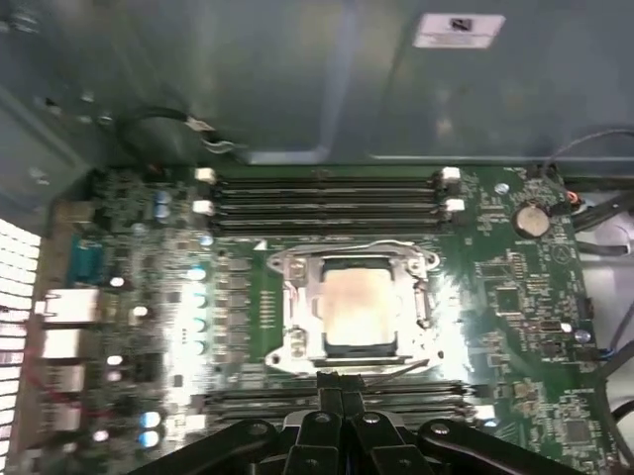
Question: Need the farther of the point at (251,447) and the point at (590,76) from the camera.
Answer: point at (590,76)

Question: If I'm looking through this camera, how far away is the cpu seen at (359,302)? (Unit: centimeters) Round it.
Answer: 23

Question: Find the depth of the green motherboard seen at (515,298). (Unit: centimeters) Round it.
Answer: 24

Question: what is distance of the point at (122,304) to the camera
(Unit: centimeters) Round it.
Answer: 23

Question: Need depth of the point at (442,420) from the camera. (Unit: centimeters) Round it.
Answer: 11

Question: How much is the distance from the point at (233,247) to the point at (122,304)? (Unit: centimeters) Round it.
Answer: 7

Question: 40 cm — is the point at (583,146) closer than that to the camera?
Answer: yep

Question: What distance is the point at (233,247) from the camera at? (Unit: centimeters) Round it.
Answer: 24

